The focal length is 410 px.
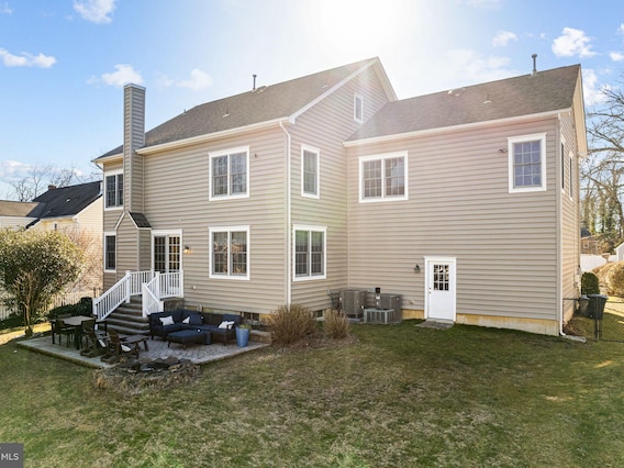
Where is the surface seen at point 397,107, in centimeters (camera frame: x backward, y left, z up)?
(-1720, -356, 532)

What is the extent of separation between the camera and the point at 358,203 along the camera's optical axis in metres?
15.1

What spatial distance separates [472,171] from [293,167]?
5.60 m

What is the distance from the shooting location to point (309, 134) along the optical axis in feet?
44.9

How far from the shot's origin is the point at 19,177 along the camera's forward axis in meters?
46.5

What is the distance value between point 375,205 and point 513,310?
18.1ft

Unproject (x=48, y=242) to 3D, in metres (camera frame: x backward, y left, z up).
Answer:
(-15.03, 9.91, -0.31)

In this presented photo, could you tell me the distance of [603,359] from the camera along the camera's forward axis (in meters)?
9.52

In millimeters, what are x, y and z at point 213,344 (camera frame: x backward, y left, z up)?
(-11524, 2804, -3142)

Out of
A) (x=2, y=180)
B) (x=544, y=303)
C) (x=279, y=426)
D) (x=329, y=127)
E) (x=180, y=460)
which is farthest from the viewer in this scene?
(x=2, y=180)

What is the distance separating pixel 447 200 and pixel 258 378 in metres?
8.42

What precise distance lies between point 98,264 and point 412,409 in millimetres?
23535

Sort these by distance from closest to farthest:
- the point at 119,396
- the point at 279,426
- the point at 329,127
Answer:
1. the point at 279,426
2. the point at 119,396
3. the point at 329,127

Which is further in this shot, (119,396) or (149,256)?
(149,256)

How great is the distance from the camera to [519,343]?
10.9m

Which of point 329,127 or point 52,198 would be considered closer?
point 329,127

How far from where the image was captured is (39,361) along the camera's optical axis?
33.1ft

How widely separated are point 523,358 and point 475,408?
12.2ft

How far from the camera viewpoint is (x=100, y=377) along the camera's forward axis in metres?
7.96

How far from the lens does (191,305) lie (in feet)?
47.7

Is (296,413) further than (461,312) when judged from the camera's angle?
No

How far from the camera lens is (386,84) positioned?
18.3 m

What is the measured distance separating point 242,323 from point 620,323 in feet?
41.2
